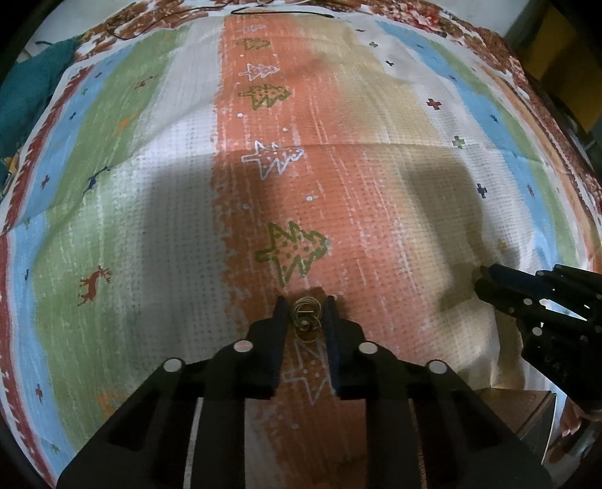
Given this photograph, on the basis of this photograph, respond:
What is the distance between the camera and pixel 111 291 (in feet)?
0.35

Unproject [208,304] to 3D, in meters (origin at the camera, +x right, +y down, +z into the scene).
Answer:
(-0.054, 0.031, 0.118)

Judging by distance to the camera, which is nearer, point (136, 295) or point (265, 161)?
point (136, 295)

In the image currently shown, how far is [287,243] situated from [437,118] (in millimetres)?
218

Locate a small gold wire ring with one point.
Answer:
[305,314]

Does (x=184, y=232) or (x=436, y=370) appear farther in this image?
(x=184, y=232)

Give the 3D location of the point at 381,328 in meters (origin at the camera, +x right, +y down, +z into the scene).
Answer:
(0.045, 0.047, 0.125)

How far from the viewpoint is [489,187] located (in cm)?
17.5

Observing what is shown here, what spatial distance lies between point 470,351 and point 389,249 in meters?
0.10

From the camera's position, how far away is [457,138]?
0.19m

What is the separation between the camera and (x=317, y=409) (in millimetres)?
105

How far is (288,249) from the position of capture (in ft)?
0.44

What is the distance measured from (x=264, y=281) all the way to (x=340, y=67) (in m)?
0.24

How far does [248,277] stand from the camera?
0.13 meters

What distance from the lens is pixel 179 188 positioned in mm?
135

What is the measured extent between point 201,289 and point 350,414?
0.11 m

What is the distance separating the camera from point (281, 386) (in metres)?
0.11

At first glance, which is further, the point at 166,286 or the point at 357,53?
the point at 357,53
